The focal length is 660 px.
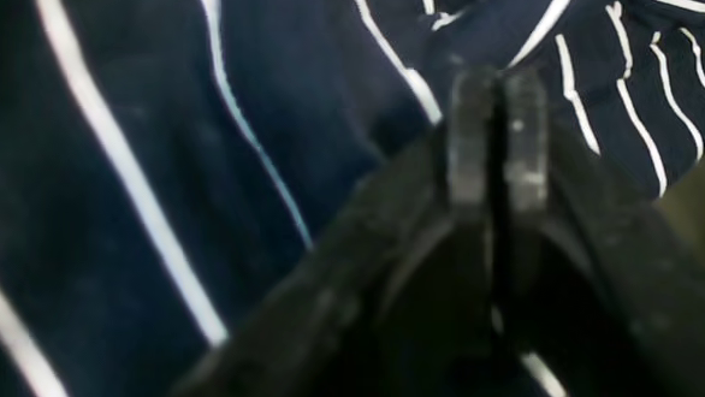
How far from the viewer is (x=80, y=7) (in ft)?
0.456

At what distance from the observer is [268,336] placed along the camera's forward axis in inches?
2.76

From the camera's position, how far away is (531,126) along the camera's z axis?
3.57 inches

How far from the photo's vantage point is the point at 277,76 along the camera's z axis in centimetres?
14.3

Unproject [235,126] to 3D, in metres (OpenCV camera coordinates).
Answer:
(-0.023, -0.015, 0.145)

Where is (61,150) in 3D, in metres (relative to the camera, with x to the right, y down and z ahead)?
(-0.052, -0.009, 0.137)

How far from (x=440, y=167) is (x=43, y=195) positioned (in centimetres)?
8.0

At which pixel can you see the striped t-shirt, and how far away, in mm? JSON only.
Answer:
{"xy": [23, 86], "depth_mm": 135}

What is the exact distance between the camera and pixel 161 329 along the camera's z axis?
14.0 cm

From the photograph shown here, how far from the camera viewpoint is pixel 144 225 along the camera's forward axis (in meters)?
0.140

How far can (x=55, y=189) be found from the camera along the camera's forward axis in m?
0.136

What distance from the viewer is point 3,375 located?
0.434 ft

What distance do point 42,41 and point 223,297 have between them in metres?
0.059
